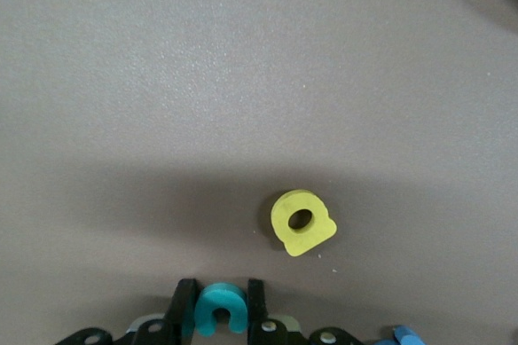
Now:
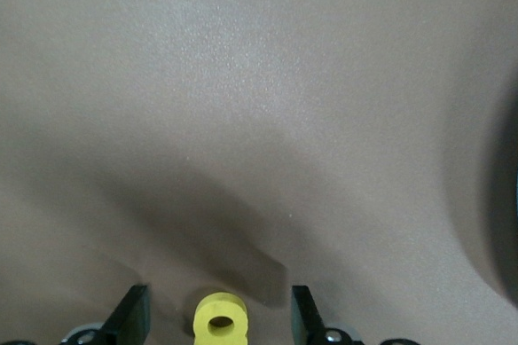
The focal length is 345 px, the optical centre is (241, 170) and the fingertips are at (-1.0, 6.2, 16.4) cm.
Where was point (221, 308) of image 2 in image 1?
[292, 204]
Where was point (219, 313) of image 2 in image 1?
[293, 210]
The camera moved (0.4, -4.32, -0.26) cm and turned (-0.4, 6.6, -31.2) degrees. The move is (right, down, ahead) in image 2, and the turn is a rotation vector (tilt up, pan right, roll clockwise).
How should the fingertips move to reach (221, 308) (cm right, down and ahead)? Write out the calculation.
In image 1: (292, 204)
Lens distortion: small
Corrected for the turn = (292, 204) rotated by (0.4, -6.6, 31.2) degrees = (230, 212)
Disparity in y = 212 - 308 = -96 px
Pixels from centre = 212 - 170 = 42 px
Depth = (focal length × move down - pixels from centre × move ahead) / disparity = (345 × (-4.32) - 42 × (-0.26)) / (-96) = (-1490.4 - (-10.92)) / (-96) = -1479.48 / (-96) = 15.4 cm
Right of the camera = (x - centre x) × depth / focal length = (221 - 241) × 15.4 / 345 = -0.9 cm
Down from the camera = (y - centre y) × depth / focal length = (308 - 170) × 15.4 / 345 = 6.2 cm
Offset = (right, down, depth) - fingertips = (-0.9, 6.2, 15.4) - (-1.0, 6.2, 16.4) = (0.1, 0.0, -1.0) cm
Would closing now pinch that exact spot? yes
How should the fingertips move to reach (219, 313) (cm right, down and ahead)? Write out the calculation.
In image 1: (293, 210)
Lens distortion: small
Corrected for the turn = (293, 210) rotated by (0.4, -6.6, 31.2) degrees = (227, 218)
Disparity in y = 218 - 313 = -95 px
Pixels from centre = 218 - 170 = 48 px
Depth = (focal length × move down - pixels from centre × move ahead) / disparity = (345 × (-4.32) - 48 × (-0.26)) / (-95) = (-1490.4 - (-12.48)) / (-95) = -1477.92 / (-95) = 15.6 cm
Right of the camera = (x - centre x) × depth / focal length = (219 - 241) × 15.6 / 345 = -1.0 cm
Down from the camera = (y - centre y) × depth / focal length = (313 - 170) × 15.6 / 345 = 6.5 cm
Offset = (right, down, depth) - fingertips = (-1.0, 6.5, 15.6) - (-1.0, 6.2, 16.4) = (0.0, 0.3, -0.8) cm
Would closing now pinch that exact spot? yes
